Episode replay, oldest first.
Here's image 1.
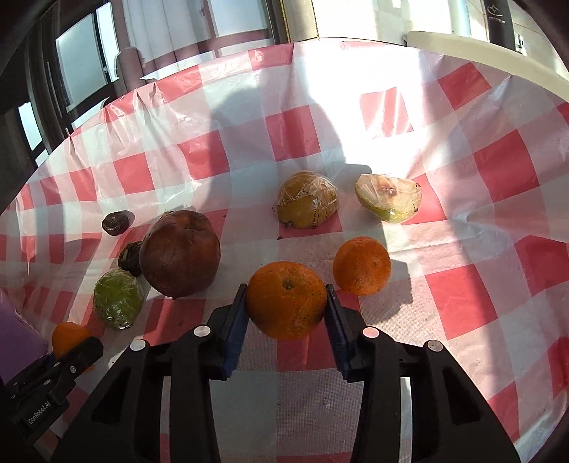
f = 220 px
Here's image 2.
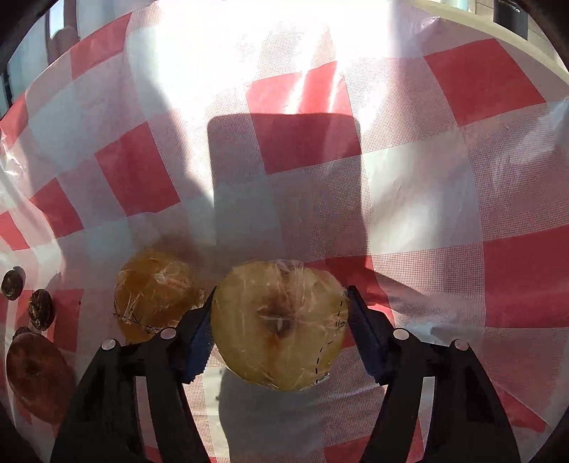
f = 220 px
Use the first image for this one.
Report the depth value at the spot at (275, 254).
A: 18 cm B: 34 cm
A
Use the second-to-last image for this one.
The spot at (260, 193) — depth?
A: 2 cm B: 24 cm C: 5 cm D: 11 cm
B
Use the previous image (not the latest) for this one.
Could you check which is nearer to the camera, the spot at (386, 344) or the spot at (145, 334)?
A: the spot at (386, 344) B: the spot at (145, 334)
A
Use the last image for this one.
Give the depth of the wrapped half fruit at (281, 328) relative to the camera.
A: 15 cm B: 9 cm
B
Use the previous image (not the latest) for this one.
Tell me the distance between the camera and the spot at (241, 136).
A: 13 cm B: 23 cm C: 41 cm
B
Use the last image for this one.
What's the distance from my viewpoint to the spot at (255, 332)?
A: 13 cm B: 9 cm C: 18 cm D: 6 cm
B
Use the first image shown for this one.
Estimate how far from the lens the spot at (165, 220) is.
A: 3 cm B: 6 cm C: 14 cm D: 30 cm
C
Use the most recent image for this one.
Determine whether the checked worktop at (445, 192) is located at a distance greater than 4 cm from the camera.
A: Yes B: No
A
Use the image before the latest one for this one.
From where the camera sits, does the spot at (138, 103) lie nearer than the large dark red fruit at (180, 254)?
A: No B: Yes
A
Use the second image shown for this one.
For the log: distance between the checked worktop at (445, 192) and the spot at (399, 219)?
3 cm
